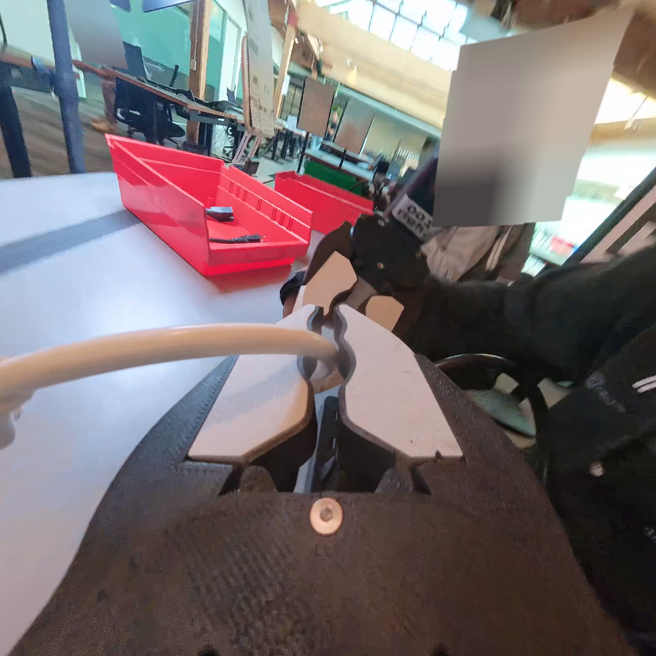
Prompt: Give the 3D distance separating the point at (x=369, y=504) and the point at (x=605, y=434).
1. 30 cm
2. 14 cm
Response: 1

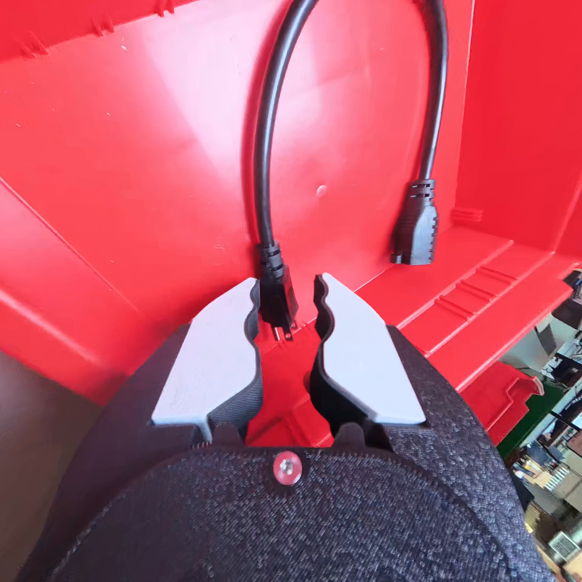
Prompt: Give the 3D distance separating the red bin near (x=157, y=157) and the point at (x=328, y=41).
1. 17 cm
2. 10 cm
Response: 2

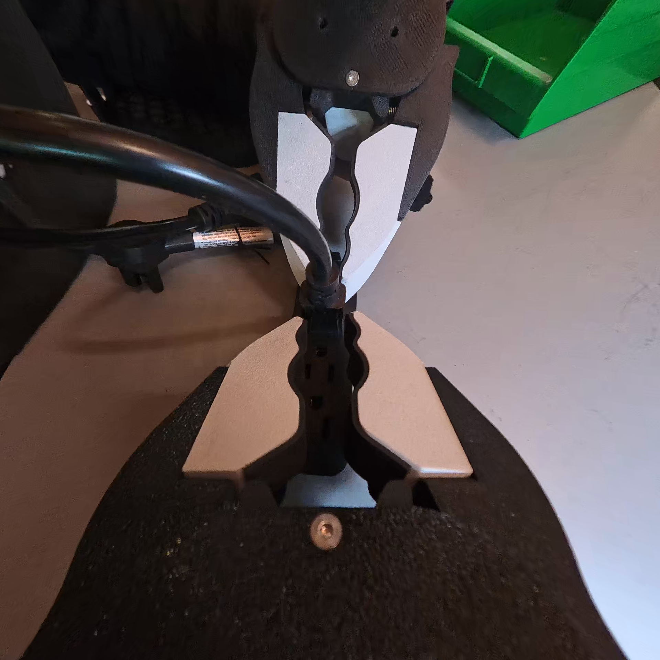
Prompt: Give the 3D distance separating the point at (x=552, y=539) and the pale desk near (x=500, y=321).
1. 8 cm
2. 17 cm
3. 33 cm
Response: 2

